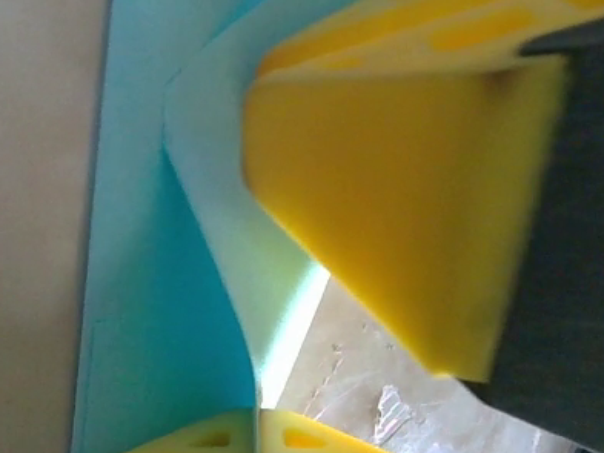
The surface at 469,409 is farther from the camera than the surface at 154,277 by 9.9 cm.
The image puts the surface at 306,171 at a depth of 7.0 cm.
A string stretched from the surface at 86,85 to the surface at 54,375 would measure 3.6 cm.
The range from the camera to the surface at 188,254 is 8.8 cm.
The image puts the surface at 199,355 at a depth of 9.0 cm.
The range from the camera to the surface at 54,375 is 7.3 cm.
Relative to the camera, the surface at 86,85 sits at a depth of 7.4 cm.
